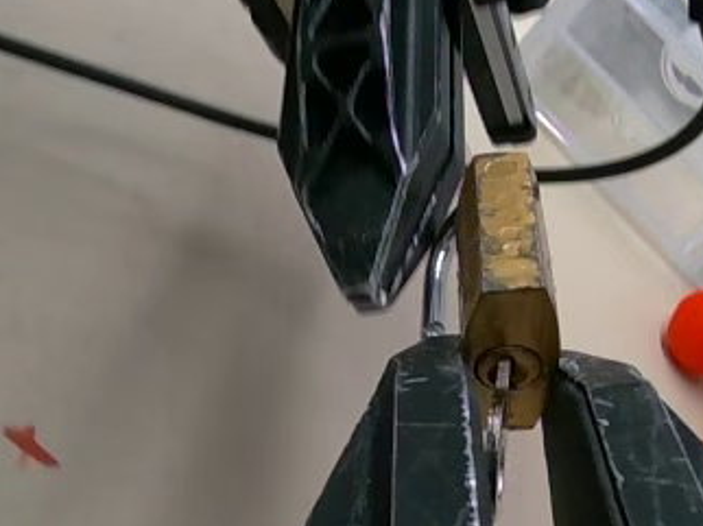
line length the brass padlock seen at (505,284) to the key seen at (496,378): 1.1 centimeters
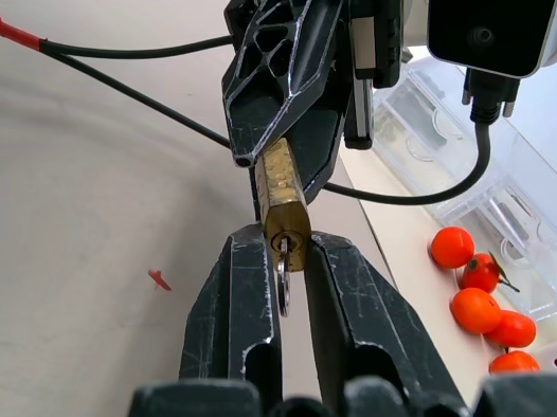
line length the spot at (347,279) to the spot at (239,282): 1.9 centimeters
